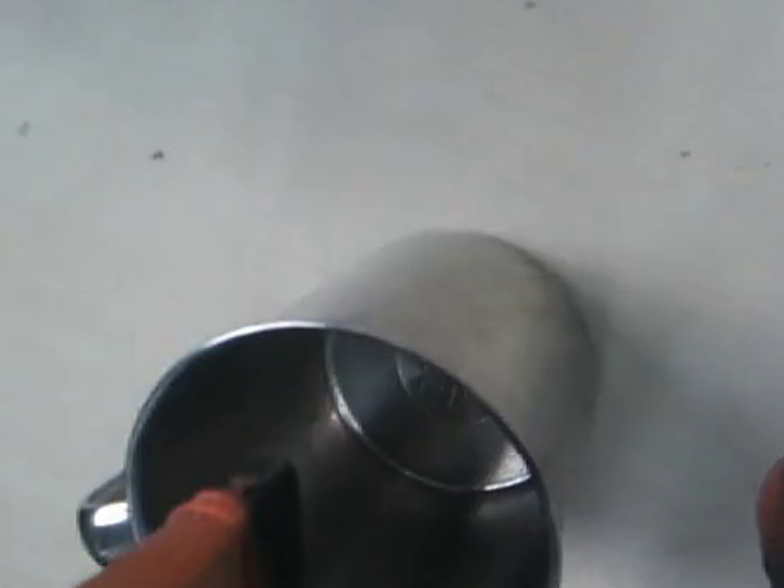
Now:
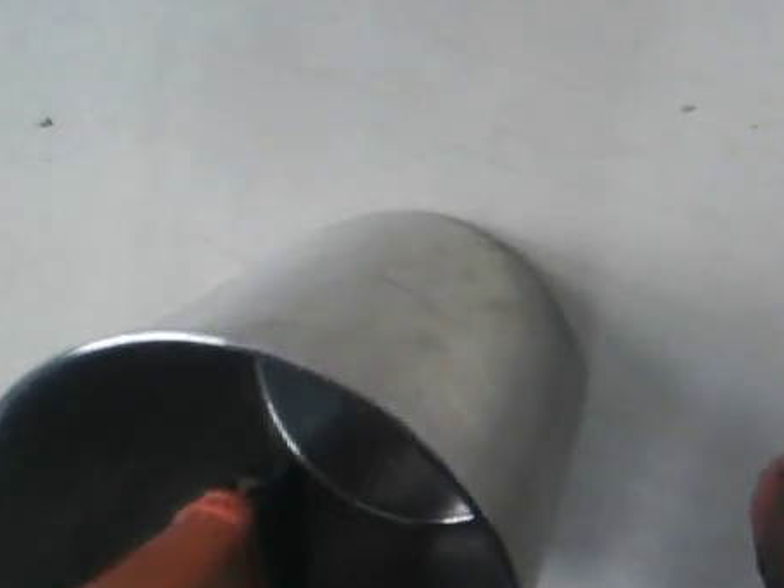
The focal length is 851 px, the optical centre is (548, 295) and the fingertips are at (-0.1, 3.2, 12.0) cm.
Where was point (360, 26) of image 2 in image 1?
[423, 78]
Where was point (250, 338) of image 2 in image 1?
[344, 321]
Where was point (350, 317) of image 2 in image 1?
[424, 311]
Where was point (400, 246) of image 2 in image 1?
[455, 256]
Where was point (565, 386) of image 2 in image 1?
[584, 377]
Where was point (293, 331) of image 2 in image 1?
[376, 317]
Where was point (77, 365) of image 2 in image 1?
[209, 355]
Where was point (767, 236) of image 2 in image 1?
[749, 257]
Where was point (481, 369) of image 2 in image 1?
[522, 357]
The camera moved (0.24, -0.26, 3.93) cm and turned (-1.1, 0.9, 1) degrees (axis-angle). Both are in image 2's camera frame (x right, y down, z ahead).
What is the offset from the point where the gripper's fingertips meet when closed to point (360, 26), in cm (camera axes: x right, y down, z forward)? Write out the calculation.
Match in image 1: (423, 78)
Lens distortion: small
With the camera's turn undone = (423, 78) rotated by (1.1, -0.9, -1) degrees = (405, 62)
Shift in x = 405 - 360 = 45 px
Pixels from centre = 405 - 548 = -143 px
Depth = (focal length * move right - pixels from centre * move ahead) / shift = (851 * 0.24 - (-143) * 3.93) / 45 = (204.24 - (-561.99)) / 45 = 766.23 / 45 = 17.0 cm
Right of the camera = (x - centre x) * depth / focal length = (360 - 548) * 17.0 / 851 = -3.8 cm
Down from the camera = (y - centre y) * depth / focal length = (26 - 295) * 17.0 / 851 = -5.4 cm
From the fingertips = (right, down, depth) - fingertips = (-3.8, -5.4, 17.0) - (-0.1, 3.2, 12.0) = (-3.7, -8.6, 5.0) cm
Between the fingers? no
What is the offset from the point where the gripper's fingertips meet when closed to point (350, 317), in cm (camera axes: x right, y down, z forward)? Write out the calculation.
Match in image 1: (424, 311)
Lens distortion: small
With the camera's turn undone = (424, 311) rotated by (1.1, -0.9, -1) degrees = (410, 297)
Shift in x = 410 - 350 = 60 px
Pixels from centre = 410 - 548 = -138 px
Depth = (focal length * move right - pixels from centre * move ahead) / shift = (851 * 0.24 - (-138) * 3.93) / 60 = (204.24 - (-542.34)) / 60 = 746.58 / 60 = 12.4 cm
Right of the camera = (x - centre x) * depth / focal length = (350 - 548) * 12.4 / 851 = -2.9 cm
Down from the camera = (y - centre y) * depth / focal length = (317 - 295) * 12.4 / 851 = 0.3 cm
From the fingertips = (right, down, depth) - fingertips = (-2.9, 0.3, 12.4) - (-0.1, 3.2, 12.0) = (-2.8, -2.9, 0.4) cm
Between the fingers? no
